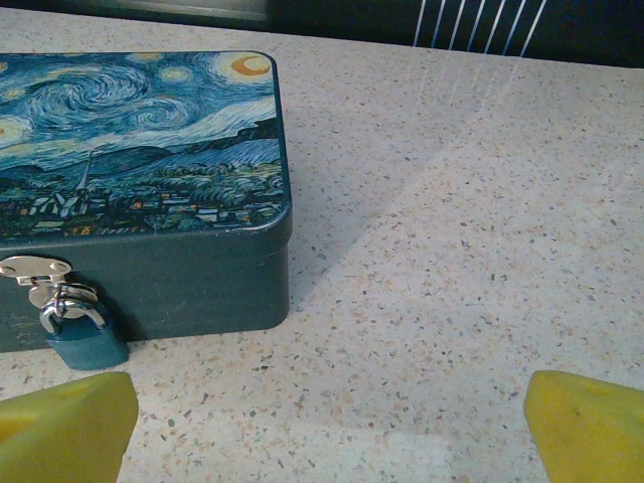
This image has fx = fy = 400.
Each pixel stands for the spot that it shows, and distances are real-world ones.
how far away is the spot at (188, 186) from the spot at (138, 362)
0.088 m

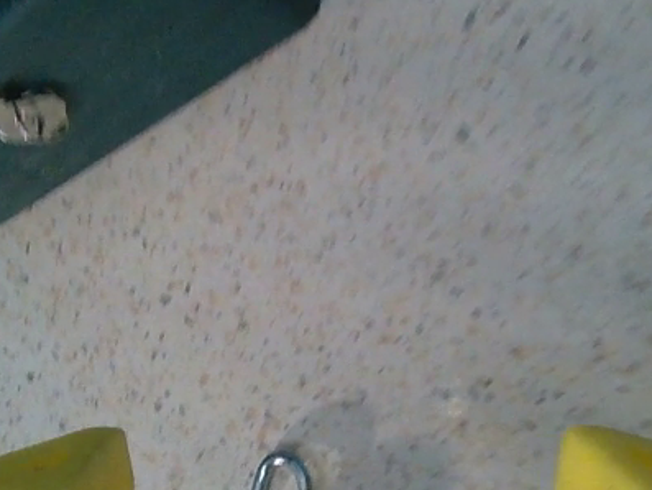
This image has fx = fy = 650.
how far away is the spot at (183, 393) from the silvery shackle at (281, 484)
0.044 m

